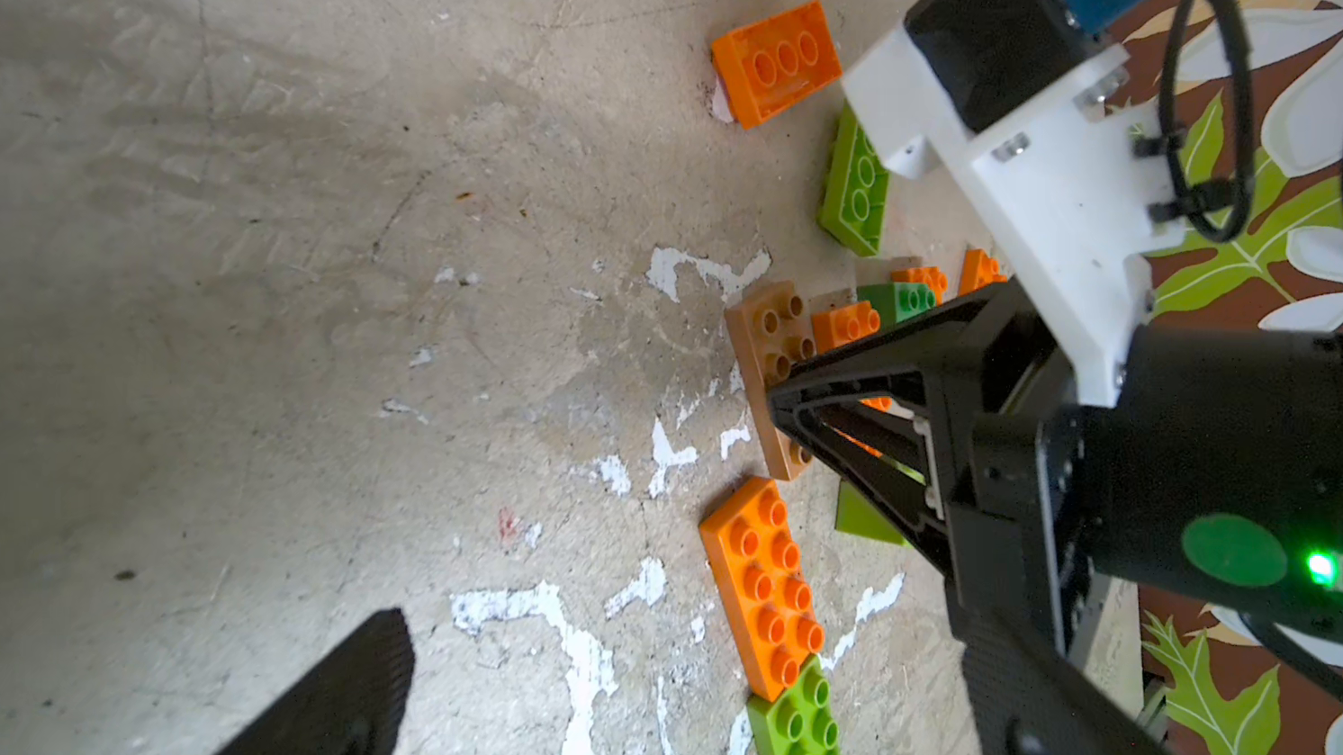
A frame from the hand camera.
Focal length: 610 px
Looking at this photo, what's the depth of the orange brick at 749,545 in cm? around 20.5 centimeters
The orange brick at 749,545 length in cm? around 6.7 centimeters
